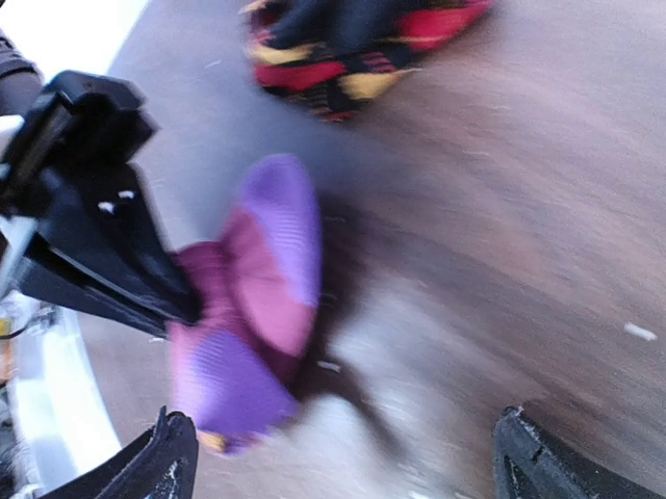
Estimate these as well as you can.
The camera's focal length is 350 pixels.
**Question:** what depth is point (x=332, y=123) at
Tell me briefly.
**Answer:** The depth of point (x=332, y=123) is 15.3 cm.

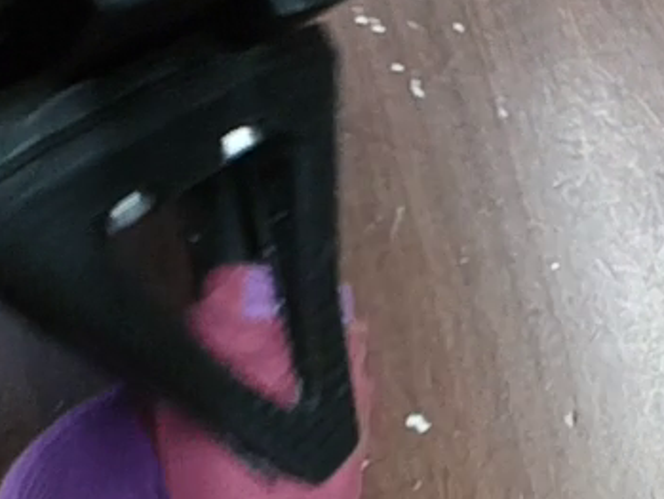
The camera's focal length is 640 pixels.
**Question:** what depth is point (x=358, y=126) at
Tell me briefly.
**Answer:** The depth of point (x=358, y=126) is 16.6 cm.

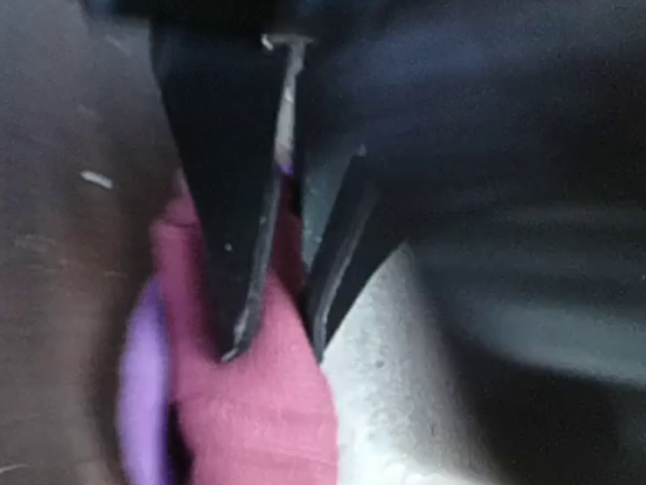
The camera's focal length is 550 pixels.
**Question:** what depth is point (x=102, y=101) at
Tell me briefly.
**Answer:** The depth of point (x=102, y=101) is 16.4 cm.

